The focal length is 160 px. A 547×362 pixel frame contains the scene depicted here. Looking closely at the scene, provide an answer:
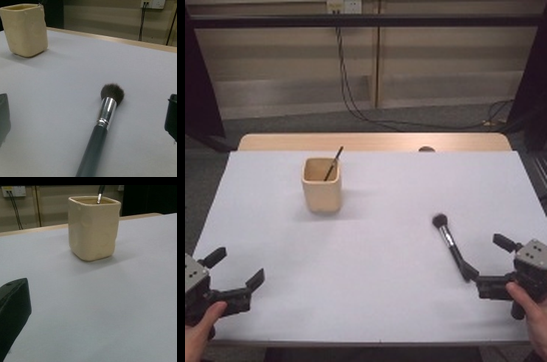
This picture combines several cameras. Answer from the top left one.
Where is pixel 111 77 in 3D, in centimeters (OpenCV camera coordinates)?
(4.2, -2.0, 30.4)

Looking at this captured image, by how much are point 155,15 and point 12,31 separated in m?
1.286

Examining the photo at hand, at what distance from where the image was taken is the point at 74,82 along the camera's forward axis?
0.952ft

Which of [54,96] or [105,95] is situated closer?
[105,95]

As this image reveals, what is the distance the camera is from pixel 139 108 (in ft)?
0.775

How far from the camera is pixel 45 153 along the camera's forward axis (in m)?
0.174

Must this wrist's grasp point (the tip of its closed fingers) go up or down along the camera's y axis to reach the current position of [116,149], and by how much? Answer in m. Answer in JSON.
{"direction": "down", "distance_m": 0.061}

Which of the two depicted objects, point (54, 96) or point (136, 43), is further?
point (136, 43)

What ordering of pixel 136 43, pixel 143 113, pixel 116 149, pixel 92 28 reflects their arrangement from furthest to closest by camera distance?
pixel 92 28
pixel 136 43
pixel 143 113
pixel 116 149

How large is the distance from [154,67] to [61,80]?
0.620ft

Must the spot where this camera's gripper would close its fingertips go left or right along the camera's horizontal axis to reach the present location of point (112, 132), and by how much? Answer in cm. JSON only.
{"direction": "right", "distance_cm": 3.1}

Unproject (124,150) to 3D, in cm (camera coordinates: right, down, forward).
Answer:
(3.9, 6.9, 18.1)

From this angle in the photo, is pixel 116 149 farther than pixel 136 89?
No

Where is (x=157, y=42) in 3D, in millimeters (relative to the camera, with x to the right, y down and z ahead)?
(583, -394, 1424)

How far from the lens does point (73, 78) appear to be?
303 millimetres

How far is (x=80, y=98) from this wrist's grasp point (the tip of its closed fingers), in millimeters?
141

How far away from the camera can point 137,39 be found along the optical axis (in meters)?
1.479

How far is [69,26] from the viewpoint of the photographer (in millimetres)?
1754

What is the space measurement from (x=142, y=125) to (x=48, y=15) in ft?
3.900

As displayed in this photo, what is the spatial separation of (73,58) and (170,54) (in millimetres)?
221

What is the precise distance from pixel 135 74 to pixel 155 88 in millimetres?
51

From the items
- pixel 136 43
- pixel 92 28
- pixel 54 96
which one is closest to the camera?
pixel 54 96

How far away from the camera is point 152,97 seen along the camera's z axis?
258 millimetres

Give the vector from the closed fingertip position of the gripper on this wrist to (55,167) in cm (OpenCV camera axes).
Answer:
(-3.1, 7.5, 4.9)

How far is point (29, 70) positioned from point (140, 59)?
24.2 centimetres

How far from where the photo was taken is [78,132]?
0.200 m

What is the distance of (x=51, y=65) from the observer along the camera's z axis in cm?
34.6
